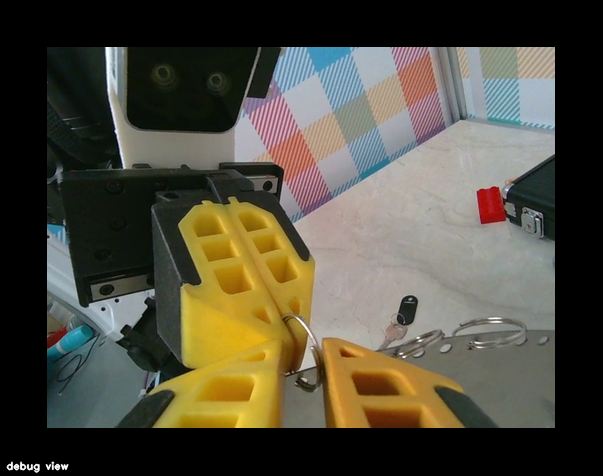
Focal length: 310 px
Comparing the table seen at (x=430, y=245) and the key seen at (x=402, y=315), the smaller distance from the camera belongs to the key.
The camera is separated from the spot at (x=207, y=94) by 113 mm.
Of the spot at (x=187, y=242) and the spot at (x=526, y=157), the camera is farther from the spot at (x=526, y=157).
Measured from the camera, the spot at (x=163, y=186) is 123 mm away.
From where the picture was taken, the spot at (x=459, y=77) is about 733 mm away.
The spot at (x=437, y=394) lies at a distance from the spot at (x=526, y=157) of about 632 mm.
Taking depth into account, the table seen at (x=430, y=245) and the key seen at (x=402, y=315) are 137 mm apart.
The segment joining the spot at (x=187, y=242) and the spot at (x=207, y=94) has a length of 55 mm.
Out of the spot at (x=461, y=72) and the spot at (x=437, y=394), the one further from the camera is the spot at (x=461, y=72).
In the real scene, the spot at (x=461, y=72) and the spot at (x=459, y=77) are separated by 9 mm, point to point.
